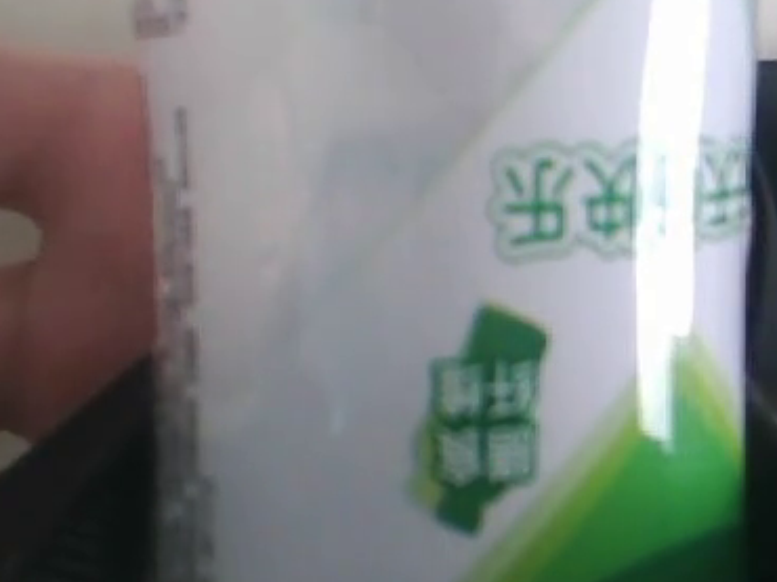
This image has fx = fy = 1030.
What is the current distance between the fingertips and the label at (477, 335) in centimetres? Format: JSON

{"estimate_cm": 4.7}

